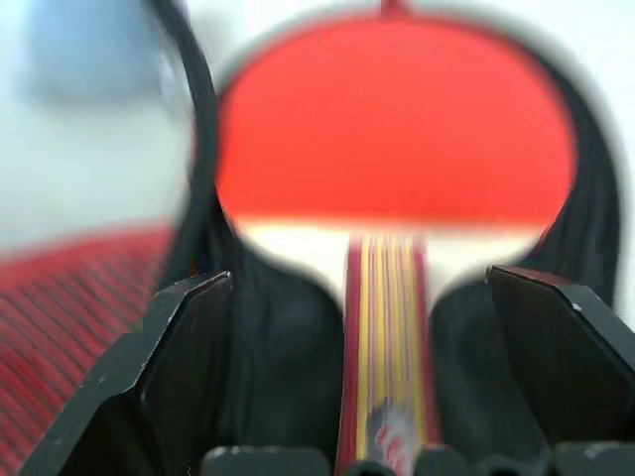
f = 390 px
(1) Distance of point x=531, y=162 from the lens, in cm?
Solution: 15.8
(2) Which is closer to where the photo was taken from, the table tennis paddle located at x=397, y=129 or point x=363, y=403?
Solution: point x=363, y=403
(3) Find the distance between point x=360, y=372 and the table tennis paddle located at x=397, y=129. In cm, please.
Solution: 10.6
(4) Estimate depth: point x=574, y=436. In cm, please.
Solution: 7.1
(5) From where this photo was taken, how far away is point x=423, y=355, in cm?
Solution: 11.2
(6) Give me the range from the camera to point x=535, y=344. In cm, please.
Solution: 8.4
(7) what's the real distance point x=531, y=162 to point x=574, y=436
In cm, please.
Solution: 11.7
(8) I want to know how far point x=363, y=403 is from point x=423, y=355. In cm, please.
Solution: 2.2
